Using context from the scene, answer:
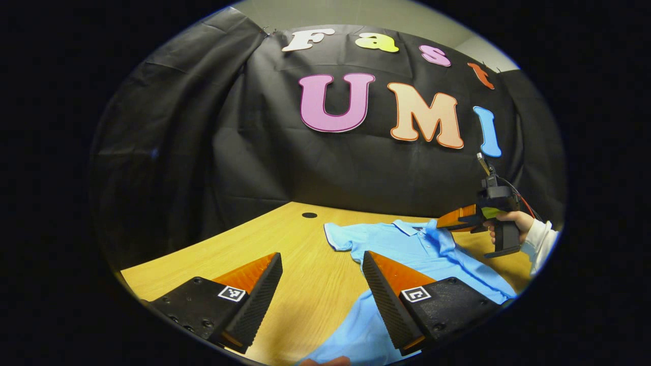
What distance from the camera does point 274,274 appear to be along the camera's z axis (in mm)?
112

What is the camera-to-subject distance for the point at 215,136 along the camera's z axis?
0.611 meters

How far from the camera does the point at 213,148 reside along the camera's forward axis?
621 millimetres

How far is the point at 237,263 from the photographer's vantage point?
0.751 feet

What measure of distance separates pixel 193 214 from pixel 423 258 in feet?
2.750

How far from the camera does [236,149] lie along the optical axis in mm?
628

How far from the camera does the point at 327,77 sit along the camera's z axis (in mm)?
549

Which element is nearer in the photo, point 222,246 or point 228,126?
point 222,246

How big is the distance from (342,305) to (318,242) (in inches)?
7.86

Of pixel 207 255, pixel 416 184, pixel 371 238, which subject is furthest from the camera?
pixel 416 184

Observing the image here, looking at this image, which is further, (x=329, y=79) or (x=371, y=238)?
(x=329, y=79)

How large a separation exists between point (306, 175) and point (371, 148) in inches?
10.66

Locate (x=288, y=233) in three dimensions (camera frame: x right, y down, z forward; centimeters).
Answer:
(-9.3, 13.4, 38.7)

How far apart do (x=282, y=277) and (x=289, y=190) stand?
47.4cm

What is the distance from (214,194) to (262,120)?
0.454 m

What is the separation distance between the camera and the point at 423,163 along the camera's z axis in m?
0.529

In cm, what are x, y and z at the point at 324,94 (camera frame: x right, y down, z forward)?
(-0.5, -42.3, 56.4)

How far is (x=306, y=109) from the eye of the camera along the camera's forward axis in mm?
586

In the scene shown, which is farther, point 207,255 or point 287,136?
point 287,136

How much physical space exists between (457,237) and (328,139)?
1.952ft

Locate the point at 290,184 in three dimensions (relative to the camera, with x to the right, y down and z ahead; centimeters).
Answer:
(-14.4, -0.9, 65.2)

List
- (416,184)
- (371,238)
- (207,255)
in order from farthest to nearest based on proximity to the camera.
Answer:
(416,184)
(371,238)
(207,255)

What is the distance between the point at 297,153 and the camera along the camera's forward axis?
0.623 meters
